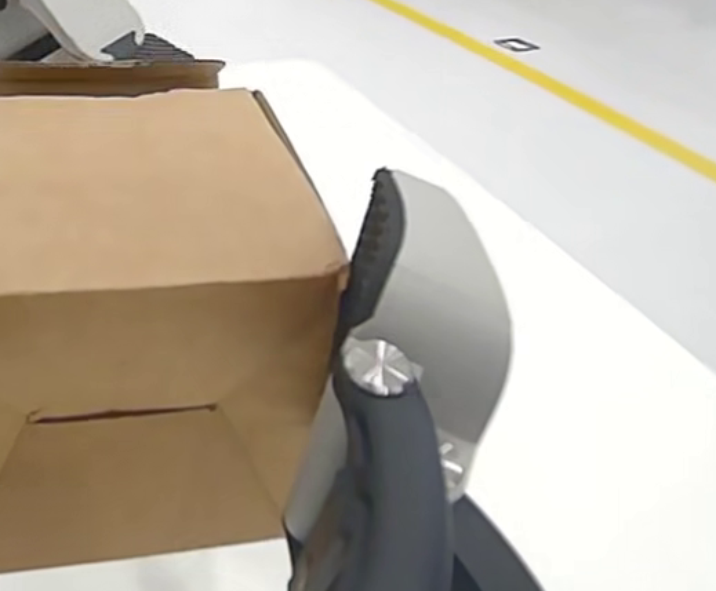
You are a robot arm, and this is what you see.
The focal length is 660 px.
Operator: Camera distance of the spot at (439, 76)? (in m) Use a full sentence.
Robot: The spot at (439, 76) appears at a camera distance of 2.57 m.
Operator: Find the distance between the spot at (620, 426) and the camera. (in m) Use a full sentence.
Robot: The distance from the camera to the spot at (620, 426) is 0.37 m.
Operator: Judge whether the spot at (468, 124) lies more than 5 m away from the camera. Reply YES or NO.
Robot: NO
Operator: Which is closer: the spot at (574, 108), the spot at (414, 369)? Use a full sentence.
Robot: In the depth comparison of the spot at (574, 108) and the spot at (414, 369), the closer one is the spot at (414, 369).
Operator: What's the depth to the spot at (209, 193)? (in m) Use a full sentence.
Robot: The depth of the spot at (209, 193) is 0.12 m.
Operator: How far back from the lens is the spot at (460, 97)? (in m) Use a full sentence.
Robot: The spot at (460, 97) lies at roughly 2.44 m from the camera.
